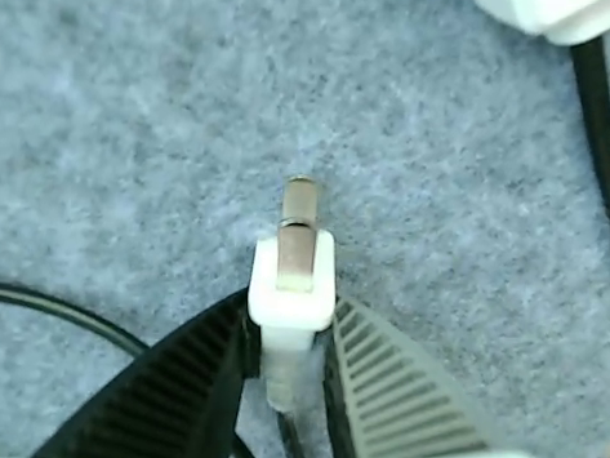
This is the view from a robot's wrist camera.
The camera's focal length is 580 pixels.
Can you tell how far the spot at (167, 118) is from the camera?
about 9.8 centimetres

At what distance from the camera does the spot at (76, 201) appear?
about 10.4 centimetres

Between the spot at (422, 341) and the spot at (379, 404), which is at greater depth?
the spot at (422, 341)

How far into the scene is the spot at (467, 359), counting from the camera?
about 13.6 centimetres

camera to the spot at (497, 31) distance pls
about 9.8 centimetres

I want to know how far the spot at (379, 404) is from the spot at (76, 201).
about 6.3 centimetres

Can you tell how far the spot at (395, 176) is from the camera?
about 10.9 centimetres

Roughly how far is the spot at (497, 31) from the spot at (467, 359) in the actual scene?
about 7.4 centimetres

